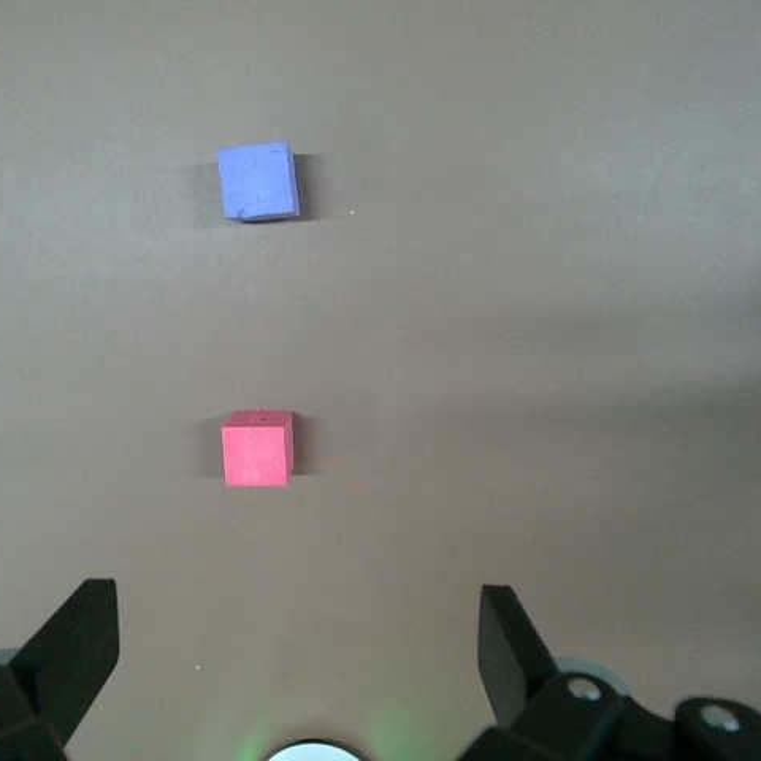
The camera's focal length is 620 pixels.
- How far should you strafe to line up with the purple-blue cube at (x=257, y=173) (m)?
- It comes to 0.060 m left.
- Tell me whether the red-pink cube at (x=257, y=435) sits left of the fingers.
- Yes
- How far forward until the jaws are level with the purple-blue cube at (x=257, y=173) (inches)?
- 15.2 in along the approach axis.
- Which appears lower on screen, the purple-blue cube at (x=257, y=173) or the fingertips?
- In the photo, the fingertips appear lower than the purple-blue cube at (x=257, y=173).
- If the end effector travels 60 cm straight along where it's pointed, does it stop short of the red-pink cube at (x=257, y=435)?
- No
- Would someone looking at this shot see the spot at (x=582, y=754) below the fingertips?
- Yes.
